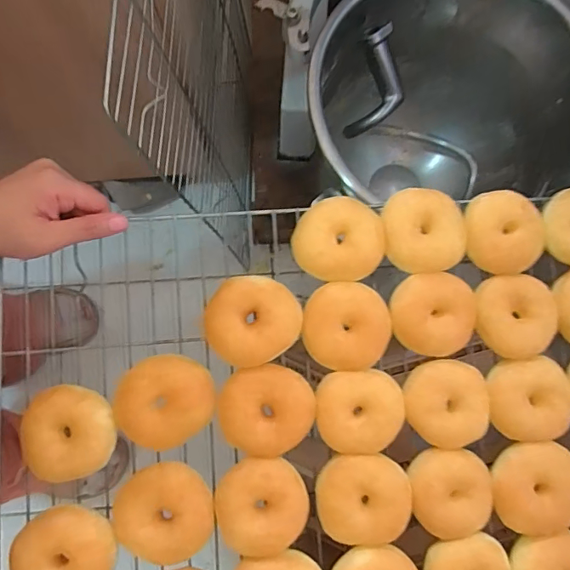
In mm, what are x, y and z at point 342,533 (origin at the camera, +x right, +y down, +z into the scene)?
(43, 187, 357)

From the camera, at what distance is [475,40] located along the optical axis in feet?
2.10

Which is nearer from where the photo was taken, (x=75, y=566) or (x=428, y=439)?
(x=75, y=566)

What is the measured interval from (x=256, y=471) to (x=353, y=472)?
7.3 centimetres

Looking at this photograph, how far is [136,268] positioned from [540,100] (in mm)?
708

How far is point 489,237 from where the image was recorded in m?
0.39

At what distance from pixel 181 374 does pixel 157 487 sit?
0.08 metres

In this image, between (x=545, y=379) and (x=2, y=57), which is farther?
(x=2, y=57)

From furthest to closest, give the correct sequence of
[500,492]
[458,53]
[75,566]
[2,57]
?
1. [458,53]
2. [2,57]
3. [500,492]
4. [75,566]

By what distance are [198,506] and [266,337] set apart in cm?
13.1

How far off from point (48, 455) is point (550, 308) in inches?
15.79

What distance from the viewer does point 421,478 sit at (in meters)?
0.36

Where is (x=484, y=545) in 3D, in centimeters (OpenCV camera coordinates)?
(15.3, 20.0, 36.4)

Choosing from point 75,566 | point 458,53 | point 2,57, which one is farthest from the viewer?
point 458,53

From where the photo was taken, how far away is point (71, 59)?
580 millimetres

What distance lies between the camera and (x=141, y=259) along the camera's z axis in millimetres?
896

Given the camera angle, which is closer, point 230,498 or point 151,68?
point 230,498

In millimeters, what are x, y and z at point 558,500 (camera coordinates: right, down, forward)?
(214, 169, 372)

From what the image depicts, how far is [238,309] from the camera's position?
0.36 meters

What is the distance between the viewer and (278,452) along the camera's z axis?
1.165 feet

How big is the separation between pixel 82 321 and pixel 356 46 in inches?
24.77

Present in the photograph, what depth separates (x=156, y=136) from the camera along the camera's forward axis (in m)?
0.40

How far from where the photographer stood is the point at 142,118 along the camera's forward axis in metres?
0.38
